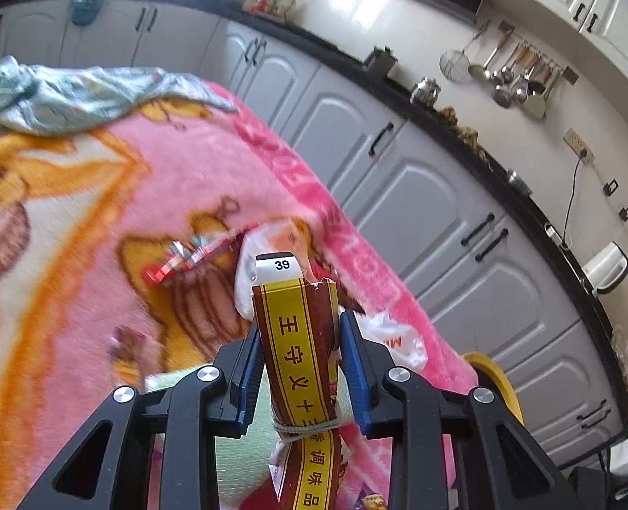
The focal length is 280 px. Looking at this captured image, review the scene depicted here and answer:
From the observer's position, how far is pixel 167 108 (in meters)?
0.366

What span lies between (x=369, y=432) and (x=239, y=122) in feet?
1.593

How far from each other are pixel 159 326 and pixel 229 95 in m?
0.527

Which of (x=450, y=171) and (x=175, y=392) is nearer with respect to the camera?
(x=175, y=392)

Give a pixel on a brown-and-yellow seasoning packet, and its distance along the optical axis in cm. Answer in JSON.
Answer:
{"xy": [300, 344], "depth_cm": 10.0}

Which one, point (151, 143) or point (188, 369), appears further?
point (151, 143)

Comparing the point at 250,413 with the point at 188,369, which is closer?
the point at 250,413

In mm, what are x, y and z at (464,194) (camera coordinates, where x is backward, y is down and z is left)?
(-700, -167, -423)

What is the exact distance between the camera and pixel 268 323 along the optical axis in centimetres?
9.9

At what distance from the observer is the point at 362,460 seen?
176 mm

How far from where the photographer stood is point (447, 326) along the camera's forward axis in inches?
32.27

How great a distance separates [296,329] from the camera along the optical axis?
0.329 feet

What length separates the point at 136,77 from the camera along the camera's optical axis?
13.69 inches

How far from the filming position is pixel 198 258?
0.668ft

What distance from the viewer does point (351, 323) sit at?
0.110 metres

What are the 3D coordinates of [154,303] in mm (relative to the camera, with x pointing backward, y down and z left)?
(-178, 35, 114)

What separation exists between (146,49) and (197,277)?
1.504 metres

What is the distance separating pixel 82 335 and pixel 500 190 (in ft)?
2.749
